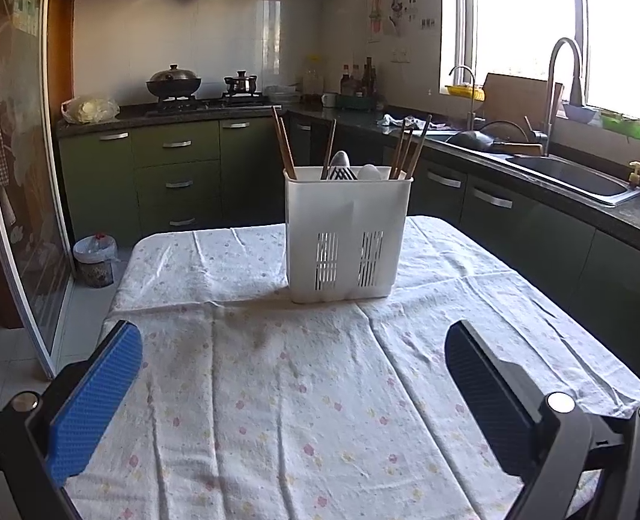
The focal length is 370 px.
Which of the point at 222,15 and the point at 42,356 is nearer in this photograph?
the point at 42,356

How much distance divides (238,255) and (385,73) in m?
1.817

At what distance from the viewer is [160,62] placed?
75.86 inches

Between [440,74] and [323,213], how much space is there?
5.197 ft

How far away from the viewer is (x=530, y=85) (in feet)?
3.841

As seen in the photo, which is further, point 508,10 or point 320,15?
point 320,15

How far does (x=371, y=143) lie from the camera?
4.288 ft

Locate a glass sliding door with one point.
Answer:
(20, 130)

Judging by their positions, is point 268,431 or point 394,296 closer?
point 268,431

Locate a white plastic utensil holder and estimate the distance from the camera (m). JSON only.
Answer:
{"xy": [347, 233], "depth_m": 0.419}

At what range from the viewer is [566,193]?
68.4cm

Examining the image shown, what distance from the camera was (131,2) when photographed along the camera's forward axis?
1.653 metres

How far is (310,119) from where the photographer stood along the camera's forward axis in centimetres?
169.6

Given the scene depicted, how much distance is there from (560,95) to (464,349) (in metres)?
1.458

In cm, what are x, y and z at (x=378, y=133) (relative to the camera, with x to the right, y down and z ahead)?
(21.4, -44.4, 125.2)

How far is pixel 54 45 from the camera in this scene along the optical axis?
1.357 m

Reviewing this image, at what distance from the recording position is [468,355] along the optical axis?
0.097 metres

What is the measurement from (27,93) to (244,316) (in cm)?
143.7

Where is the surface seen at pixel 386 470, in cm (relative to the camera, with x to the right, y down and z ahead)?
(5.4, 16.6, 25.5)

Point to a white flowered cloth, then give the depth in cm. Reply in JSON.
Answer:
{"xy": [296, 430], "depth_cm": 28.9}

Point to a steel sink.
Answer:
(572,178)
